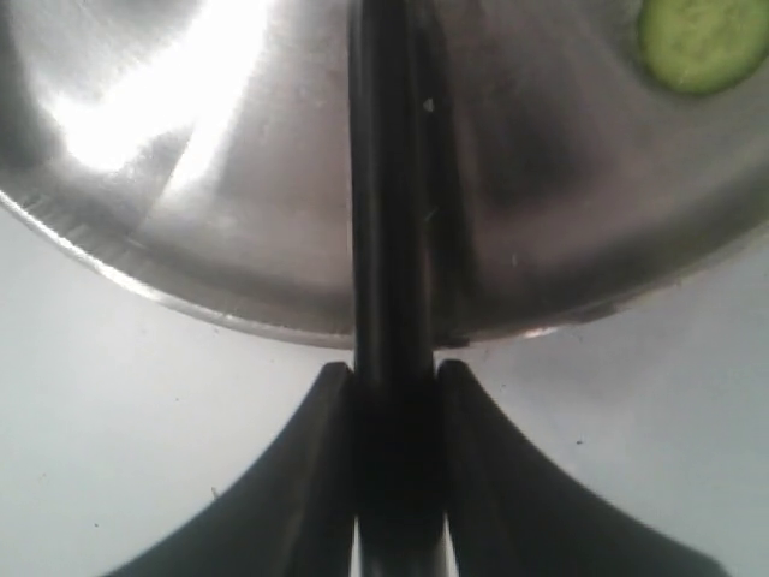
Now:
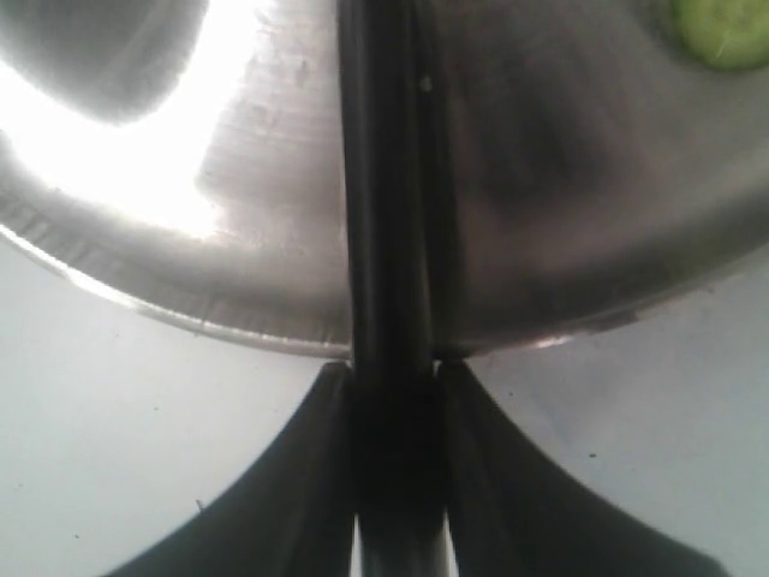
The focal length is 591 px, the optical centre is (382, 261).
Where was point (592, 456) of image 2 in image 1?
[580, 443]
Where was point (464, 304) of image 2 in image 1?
[463, 299]
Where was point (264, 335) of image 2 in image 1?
[281, 328]
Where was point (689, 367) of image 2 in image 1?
[666, 359]
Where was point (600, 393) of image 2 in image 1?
[587, 384]
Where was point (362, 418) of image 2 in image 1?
on the gripper
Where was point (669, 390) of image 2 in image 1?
[650, 380]
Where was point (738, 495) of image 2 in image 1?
[714, 480]
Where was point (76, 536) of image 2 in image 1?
[94, 526]
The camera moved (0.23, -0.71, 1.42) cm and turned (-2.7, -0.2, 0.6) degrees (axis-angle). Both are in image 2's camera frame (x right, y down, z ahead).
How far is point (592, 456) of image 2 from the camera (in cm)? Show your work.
Same point in image 1: (580, 443)
Lens distortion: small
Without the rotation = (580, 443) rotated by (2.7, 0.2, -0.6) degrees = (581, 411)
Shift in y = 411 - 456 = -45 px
Pixels from centre = 411 - 261 = 150 px
Depth = (focal length * move down - pixels from centre * move ahead) / shift = (591 * (-0.71) - 150 * 1.42) / (-45) = (-419.61 - 213) / (-45) = -632.61 / (-45) = 14.1 cm
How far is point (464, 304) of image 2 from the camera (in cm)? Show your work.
Same point in image 1: (463, 299)
Lens distortion: small
Without the rotation = (463, 299) rotated by (2.7, 0.2, -0.6) degrees = (465, 270)
Shift in y = 270 - 304 = -34 px
Pixels from centre = 270 - 261 = 9 px
Depth = (focal length * move down - pixels from centre * move ahead) / shift = (591 * (-0.71) - 9 * 1.42) / (-34) = (-419.61 - 12.78) / (-34) = -432.39 / (-34) = 12.7 cm
